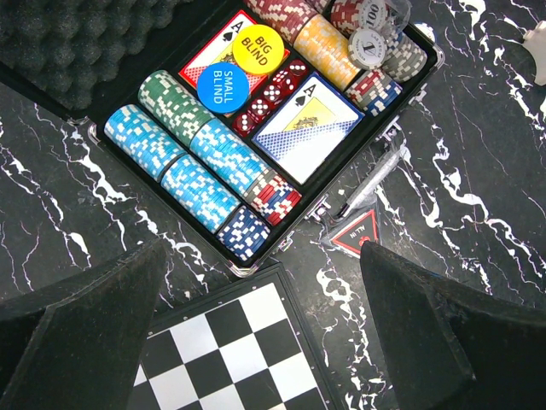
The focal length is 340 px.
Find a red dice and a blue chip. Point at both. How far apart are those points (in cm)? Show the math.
Red dice: at (260, 107), depth ≈ 32.5 cm
Blue chip: at (223, 84), depth ≈ 31.9 cm
Difference across the image ≈ 4.1 cm
Depth difference = 32.5 - 31.9 = 0.6 cm
Straight-line distance = √(difference across the image² + depth difference²) = √(4.1² + 0.6²) = 4.1 cm
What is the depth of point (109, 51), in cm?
28.3
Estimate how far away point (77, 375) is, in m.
0.081
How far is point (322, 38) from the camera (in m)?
0.311
